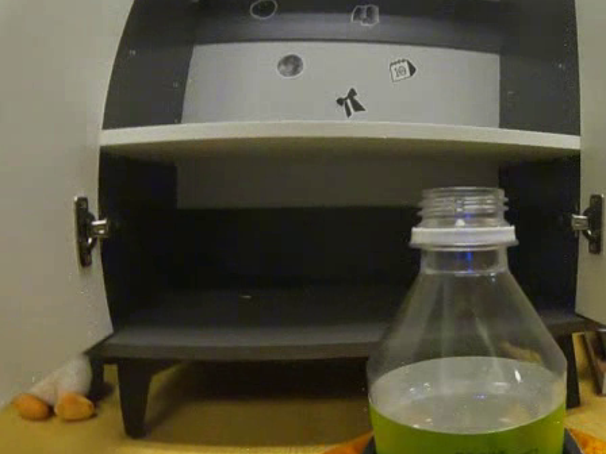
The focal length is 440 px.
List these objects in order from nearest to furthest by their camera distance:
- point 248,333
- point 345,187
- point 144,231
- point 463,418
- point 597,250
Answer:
point 463,418 < point 597,250 < point 248,333 < point 144,231 < point 345,187

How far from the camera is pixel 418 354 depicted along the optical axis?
10.3cm

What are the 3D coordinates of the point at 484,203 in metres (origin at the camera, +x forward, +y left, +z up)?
(0.106, -0.047, 0.007)

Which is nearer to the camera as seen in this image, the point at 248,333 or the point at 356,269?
the point at 248,333

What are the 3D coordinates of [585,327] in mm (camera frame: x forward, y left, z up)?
(344, -268, -115)

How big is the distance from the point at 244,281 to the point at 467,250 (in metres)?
0.55

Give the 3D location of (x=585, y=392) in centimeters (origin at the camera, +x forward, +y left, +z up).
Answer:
(39.3, -31.5, -22.8)

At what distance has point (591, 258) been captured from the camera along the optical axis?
337 mm

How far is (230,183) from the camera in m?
0.61

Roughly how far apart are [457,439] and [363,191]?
539 mm

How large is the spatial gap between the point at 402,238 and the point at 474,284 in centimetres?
52.3

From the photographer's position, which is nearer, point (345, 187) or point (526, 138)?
point (526, 138)

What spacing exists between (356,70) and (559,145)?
1.180ft

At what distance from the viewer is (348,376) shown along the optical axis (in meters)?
0.55

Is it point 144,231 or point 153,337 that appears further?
point 144,231

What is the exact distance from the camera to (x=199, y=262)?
627 mm

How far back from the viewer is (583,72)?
34.5cm

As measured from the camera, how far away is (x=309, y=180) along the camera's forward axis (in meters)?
0.61

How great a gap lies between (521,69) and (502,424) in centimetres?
58.4

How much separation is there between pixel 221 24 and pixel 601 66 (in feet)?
1.80

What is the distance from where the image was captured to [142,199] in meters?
0.49

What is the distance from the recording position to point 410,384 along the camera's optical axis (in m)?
0.10

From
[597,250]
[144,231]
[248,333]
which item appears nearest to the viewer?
[597,250]
